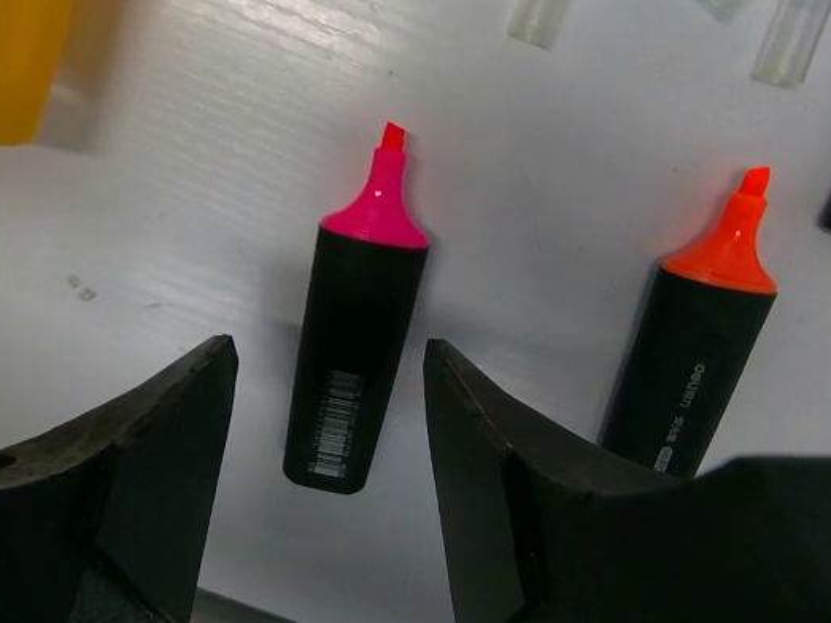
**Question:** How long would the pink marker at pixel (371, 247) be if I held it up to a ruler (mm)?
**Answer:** approximately 98 mm

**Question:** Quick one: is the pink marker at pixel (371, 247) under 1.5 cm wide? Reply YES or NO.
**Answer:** NO

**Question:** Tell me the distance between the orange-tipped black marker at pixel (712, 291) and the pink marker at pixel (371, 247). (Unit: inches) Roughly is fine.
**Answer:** approximately 3 in

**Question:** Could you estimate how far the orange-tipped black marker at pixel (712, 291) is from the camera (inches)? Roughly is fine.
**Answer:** approximately 6 in

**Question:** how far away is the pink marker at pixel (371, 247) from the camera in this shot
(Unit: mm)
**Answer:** approximately 148 mm

